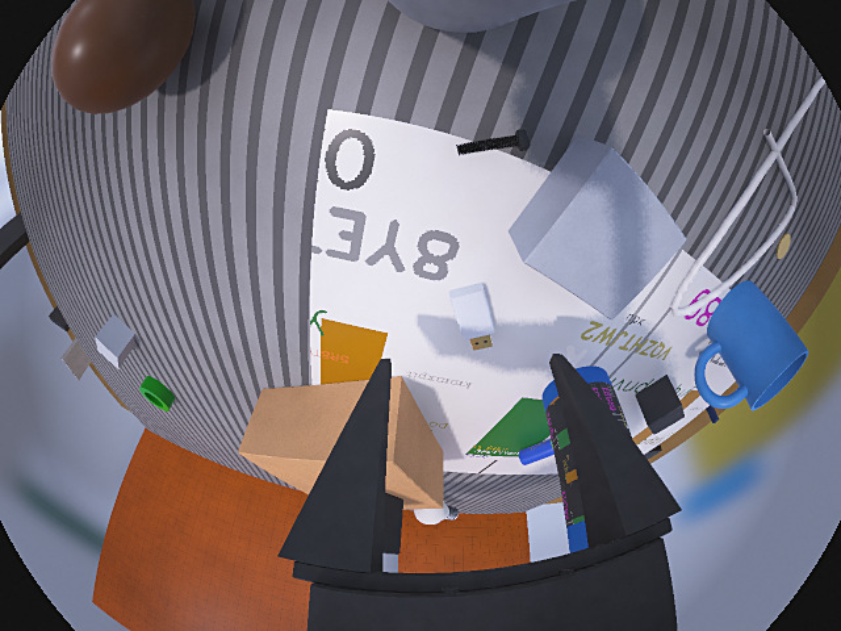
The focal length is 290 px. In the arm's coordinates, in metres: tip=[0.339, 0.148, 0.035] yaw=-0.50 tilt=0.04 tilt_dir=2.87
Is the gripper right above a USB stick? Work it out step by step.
USB stick: pixel (473, 314)
Where the gripper would land: (470, 319)
Error right in the image ~ 0.001 m
Error up in the image ~ 0.004 m
Image right, in the arm's axes = (cos(yaw), sin(yaw)) = (cos(-0.50), sin(-0.50)) = (0.878, -0.479)
Image up, in the arm's axes = (-sin(yaw), cos(yaw)) = (0.479, 0.878)
Move = error right * image right + error up * image up = 0.001 * (0.878, -0.479) + 0.004 * (0.479, 0.878) = (0.003, 0.003) m
New position = tip + move = (0.339, 0.148) + (0.003, 0.003) = (0.342, 0.151) m
Distance to move = sqrt(0.003**2 + 0.003**2) = 0.004 m
Lined up (within 0.02 m)? 0.004 < 0.02, so yes
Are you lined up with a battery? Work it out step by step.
Battery: pixel (536, 452)
Where the gripper would land: (470, 319)
Error right in the image ~ 0.093 m
Error up in the image ~ -0.181 m
Image right, in the arm's axes = (cos(yaw), sin(yaw)) = (cos(-0.50), sin(-0.50)) = (0.878, -0.479)
Image up, in the arm's axes = (-sin(yaw), cos(yaw)) = (0.479, 0.878)
Move = error right * image right + error up * image up = 0.093 * (0.878, -0.479) + (-0.181) * (0.479, 0.878) = (-0.005, -0.203) m
New position = tip + move = (0.339, 0.148) + (-0.005, -0.203) = (0.334, -0.055) m
Distance to move = sqrt((-0.005)**2 + (-0.203)**2) = 0.203 m
Lined up (within 0.02 m)? 0.203 >= 0.02, so no
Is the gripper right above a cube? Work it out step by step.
Cube: pixel (114, 341)
Where the gripper would land: (470, 319)
Error right in the image ~ -0.327 m
Error up in the image ~ -0.025 m
Image right, in the arm's axes = (cos(yaw), sin(yaw)) = (cos(-0.50), sin(-0.50)) = (0.878, -0.479)
Image up, in the arm's axes = (-sin(yaw), cos(yaw)) = (0.479, 0.878)
Move = error right * image right + error up * image up = -0.327 * (0.878, -0.479) + (-0.025) * (0.479, 0.878) = (-0.299, 0.135) m
New position = tip + move = (0.339, 0.148) + (-0.299, 0.135) = (0.040, 0.283) m
Distance to move = sqrt((-0.299)**2 + 0.135**2) = 0.328 m
Lined up (within 0.02 m)? 0.328 >= 0.02, so no
